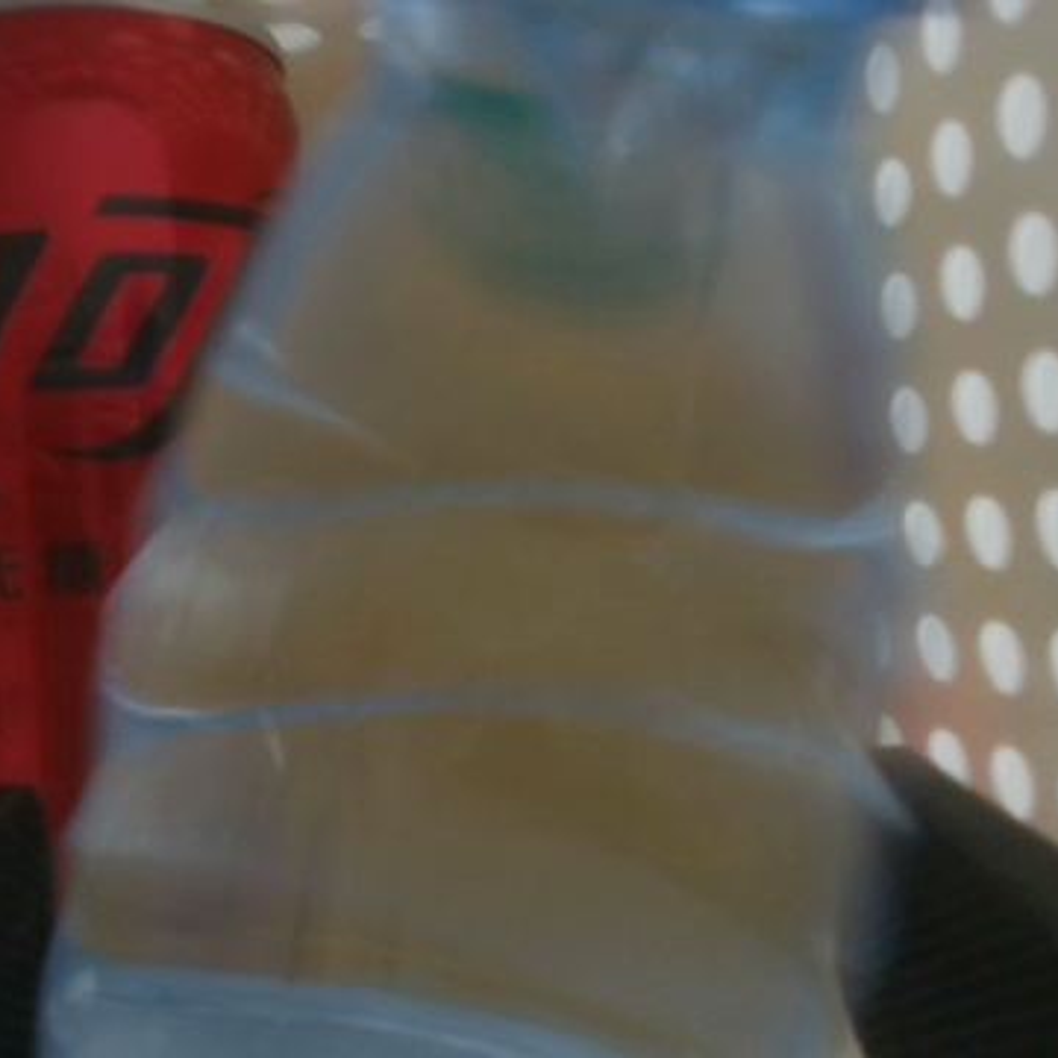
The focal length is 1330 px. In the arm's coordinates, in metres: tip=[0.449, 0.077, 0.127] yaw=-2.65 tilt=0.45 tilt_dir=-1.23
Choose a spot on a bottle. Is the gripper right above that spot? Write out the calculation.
Bottle: at (471, 677)
Spot straight below the gripper: (419, 804)
Error right in the picture ≈ 0.009 m
Error up in the picture ≈ 0.015 m
Picture right, in the arm's axes = (cos(yaw), sin(yaw)) = (cos(-2.65), sin(-2.65)) = (-0.882, -0.472)
Picture up, in the arm's axes = (-sin(yaw), cos(yaw)) = (0.472, -0.882)
Move = error right × picture right + error up × picture up = 0.009 × (-0.882, -0.472) + 0.015 × (0.472, -0.882) = (-0.001, -0.017) m
Goal = tip + move = (0.449, 0.077) + (-0.001, -0.017) = (0.448, 0.060) m
Distance to move = √((-0.001)² + (-0.017)²) = 0.017 m
Lined up (within 0.02 m)? 0.017 < 0.02, so yes
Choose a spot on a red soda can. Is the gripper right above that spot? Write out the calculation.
Red soda can: at (60, 383)
Spot straight below the gripper: (419, 804)
Error right in the picture ≈ -0.047 m
Error up in the picture ≈ 0.058 m
Picture right, in the arm's axes = (cos(yaw), sin(yaw)) = (cos(-2.65), sin(-2.65)) = (-0.882, -0.472)
Picture up, in the arm's axes = (-sin(yaw), cos(yaw)) = (0.472, -0.882)
Move = error right × picture right + error up × picture up = -0.047 × (-0.882, -0.472) + 0.058 × (0.472, -0.882) = (0.069, -0.029) m
Goal = tip + move = (0.449, 0.077) + (0.069, -0.029) = (0.518, 0.048) m
Distance to move = √(0.069² + (-0.029)²) = 0.075 m
Lined up (within 0.02 m)? 0.075 ≥ 0.02, so no
